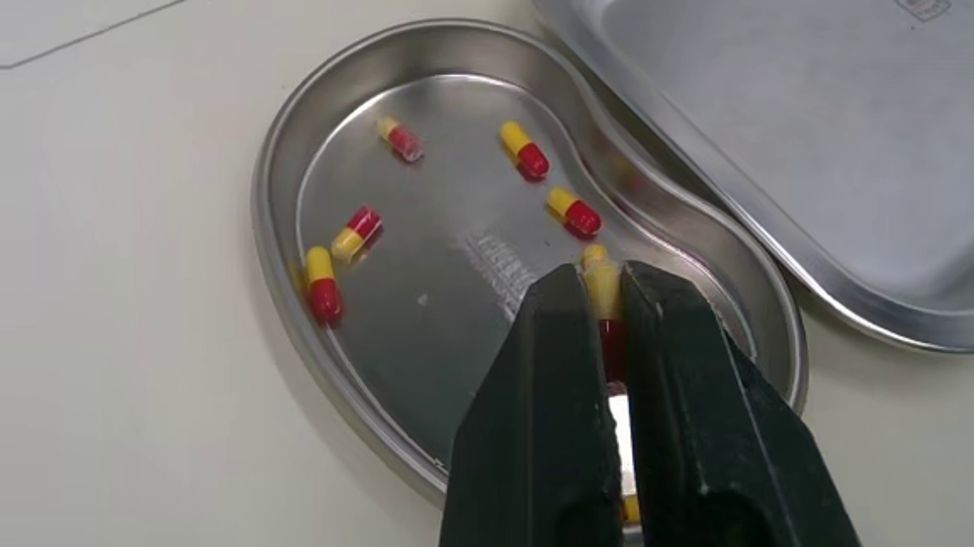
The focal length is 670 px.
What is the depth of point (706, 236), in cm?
20.4
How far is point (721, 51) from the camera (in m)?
0.261
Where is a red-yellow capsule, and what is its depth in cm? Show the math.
Location: (580, 216)
Opposite edges: (551, 191), (596, 235)
Size in pixels = sqrt((596 - 551)**2 + (235 - 191)**2) = 63 px
Physical size ~ 2.1 cm
Distance from the camera = focal length * physical size / size in pixels = 670 * 2.1 / 63 = 22.3 cm
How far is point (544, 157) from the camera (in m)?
0.227
